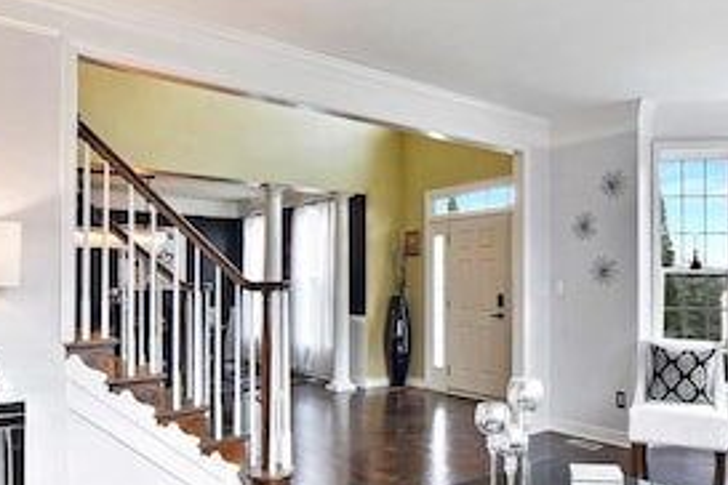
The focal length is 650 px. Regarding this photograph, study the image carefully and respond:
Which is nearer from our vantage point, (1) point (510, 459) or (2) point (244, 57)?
(1) point (510, 459)

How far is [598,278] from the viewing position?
4823 mm

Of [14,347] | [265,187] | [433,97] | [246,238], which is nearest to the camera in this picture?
[14,347]

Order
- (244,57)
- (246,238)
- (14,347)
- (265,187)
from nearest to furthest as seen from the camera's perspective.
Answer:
(14,347) → (244,57) → (265,187) → (246,238)

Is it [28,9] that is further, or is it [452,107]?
[452,107]

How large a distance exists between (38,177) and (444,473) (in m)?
2.78

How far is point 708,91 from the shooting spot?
431cm

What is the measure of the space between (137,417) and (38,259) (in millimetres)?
860

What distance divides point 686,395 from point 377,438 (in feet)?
7.49

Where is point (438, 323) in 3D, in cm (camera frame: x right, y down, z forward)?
(89, 93, 712)

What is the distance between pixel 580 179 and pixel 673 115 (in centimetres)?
83

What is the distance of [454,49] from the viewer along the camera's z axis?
12.1 ft

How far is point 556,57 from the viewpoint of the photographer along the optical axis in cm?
375

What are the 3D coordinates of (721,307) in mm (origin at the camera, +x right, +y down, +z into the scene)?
(2673, 491, 4487)

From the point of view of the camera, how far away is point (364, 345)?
7369 mm

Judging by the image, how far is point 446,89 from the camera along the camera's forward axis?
444 centimetres

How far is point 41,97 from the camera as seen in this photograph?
3.04 meters

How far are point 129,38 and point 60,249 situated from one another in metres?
1.06

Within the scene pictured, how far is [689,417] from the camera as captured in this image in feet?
11.7

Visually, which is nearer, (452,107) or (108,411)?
(108,411)

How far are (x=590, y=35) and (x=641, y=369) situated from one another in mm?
2190

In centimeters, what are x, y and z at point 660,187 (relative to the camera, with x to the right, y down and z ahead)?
(229, -41, 472)

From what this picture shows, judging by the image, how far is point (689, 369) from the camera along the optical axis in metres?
3.92
